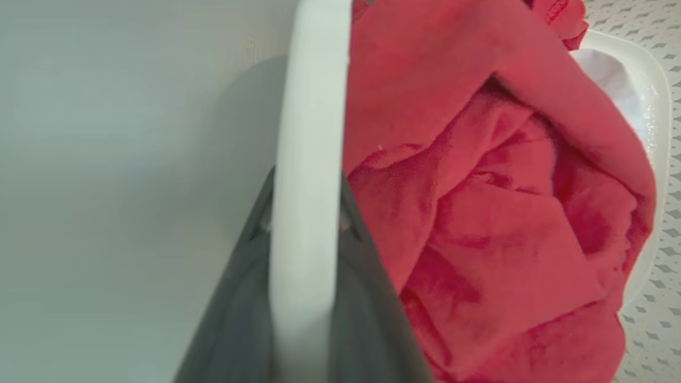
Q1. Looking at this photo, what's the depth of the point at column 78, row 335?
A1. Around 21.7 centimetres

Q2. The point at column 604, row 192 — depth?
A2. Around 15.3 centimetres

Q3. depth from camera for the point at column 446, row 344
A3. Around 13.2 centimetres

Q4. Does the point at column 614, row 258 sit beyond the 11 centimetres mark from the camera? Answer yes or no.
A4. Yes

